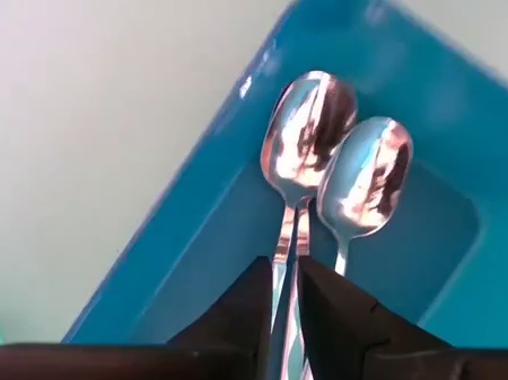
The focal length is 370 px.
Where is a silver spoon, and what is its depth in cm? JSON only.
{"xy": [366, 170], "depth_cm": 14.2}
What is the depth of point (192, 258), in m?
0.17
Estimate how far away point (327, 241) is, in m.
0.16
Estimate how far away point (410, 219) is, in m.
0.16
